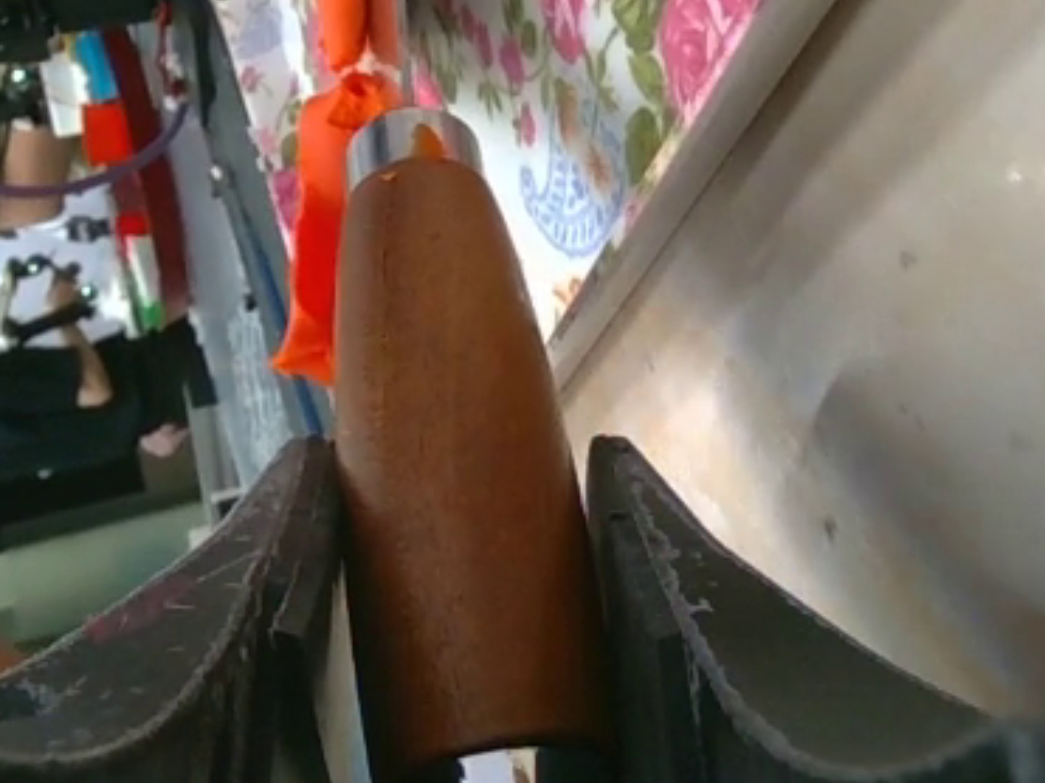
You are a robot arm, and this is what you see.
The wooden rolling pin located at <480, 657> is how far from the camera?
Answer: Approximately 10.9 centimetres.
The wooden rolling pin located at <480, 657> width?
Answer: 2.3 centimetres or so.
